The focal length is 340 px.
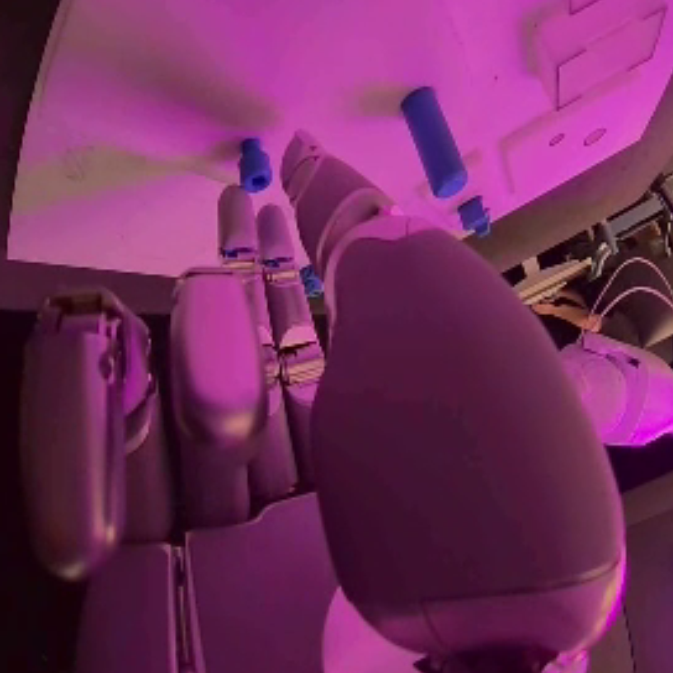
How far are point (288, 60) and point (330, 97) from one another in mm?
25

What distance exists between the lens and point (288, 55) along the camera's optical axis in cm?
9.1

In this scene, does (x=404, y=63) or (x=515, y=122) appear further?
(x=515, y=122)

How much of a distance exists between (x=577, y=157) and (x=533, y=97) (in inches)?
4.96

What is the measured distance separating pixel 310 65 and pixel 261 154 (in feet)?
0.11

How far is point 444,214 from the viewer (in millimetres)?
263

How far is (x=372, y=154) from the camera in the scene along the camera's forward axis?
0.519ft

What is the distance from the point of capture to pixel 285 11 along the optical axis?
0.08 m

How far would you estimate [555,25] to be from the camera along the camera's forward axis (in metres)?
0.10

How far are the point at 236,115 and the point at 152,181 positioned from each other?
0.06 metres

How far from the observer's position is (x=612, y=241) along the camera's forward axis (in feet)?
3.36

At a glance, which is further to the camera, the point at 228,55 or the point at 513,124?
the point at 513,124

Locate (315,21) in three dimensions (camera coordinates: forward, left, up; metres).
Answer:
(0.082, 0.007, 0.075)

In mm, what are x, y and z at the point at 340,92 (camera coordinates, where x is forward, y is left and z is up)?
(111, -1, 73)

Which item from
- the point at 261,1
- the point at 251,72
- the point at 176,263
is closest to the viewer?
the point at 261,1

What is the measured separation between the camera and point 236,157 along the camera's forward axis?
12.4 cm

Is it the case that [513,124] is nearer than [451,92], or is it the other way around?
[451,92]

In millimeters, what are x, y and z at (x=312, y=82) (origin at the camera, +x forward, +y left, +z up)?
(103, 9, 71)

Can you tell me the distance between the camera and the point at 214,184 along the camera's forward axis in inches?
6.07

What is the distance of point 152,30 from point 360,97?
0.257ft

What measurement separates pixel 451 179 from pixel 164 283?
224 millimetres

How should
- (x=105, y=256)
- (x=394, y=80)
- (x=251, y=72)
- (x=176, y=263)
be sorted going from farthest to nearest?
(x=176, y=263)
(x=105, y=256)
(x=394, y=80)
(x=251, y=72)

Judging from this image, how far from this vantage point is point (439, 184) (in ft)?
0.39
